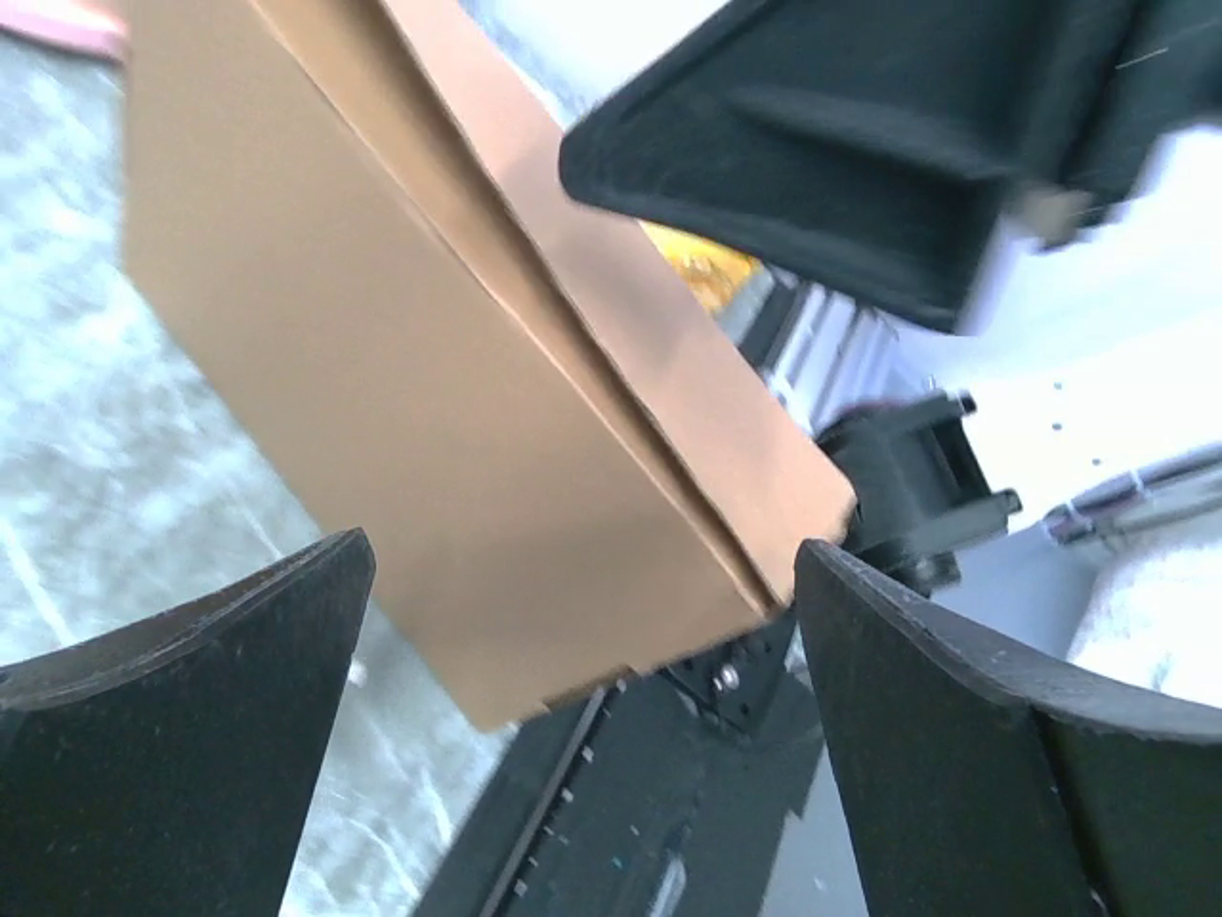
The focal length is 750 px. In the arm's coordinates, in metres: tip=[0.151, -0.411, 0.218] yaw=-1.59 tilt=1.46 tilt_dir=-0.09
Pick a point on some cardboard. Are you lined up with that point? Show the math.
Cardboard: at (464, 358)
Where the gripper would land if lowered vertically: (339, 732)
Offset right in the image ≈ -0.018 m, ignoring height (the point only appears right of the landing spot because of the viewpoint)
Offset up in the image ≈ 0.068 m
Image right, in the arm's axes = (cos(yaw), sin(yaw)) = (cos(-1.59), sin(-1.59)) = (-0.019, -1.000)
Image up, in the arm's axes = (-sin(yaw), cos(yaw)) = (1.000, -0.019)
Move = offset right × image right + offset up × image up = -0.018 × (-0.019, -1.000) + 0.068 × (1.000, -0.019) = (0.068, 0.017) m
Target = tip + move = (0.151, -0.411) + (0.068, 0.017) = (0.219, -0.394) m
Length of the move = √(0.068² + 0.017²) = 0.070 m
Lined up (within 0.02 m)? 0.070 ≥ 0.02, so no
